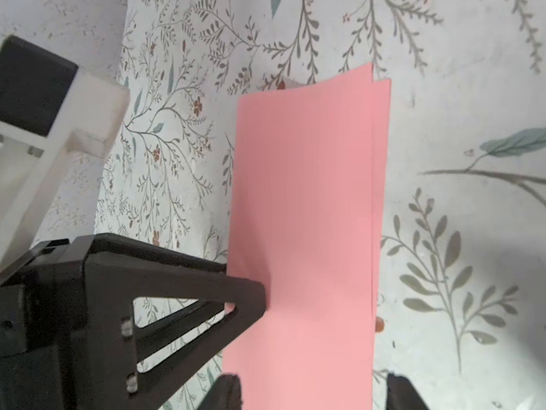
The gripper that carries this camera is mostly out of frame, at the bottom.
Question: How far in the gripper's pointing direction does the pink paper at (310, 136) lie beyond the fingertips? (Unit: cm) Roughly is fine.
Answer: about 11 centimetres

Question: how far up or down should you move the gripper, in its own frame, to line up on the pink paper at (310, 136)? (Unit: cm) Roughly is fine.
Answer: 3 centimetres up

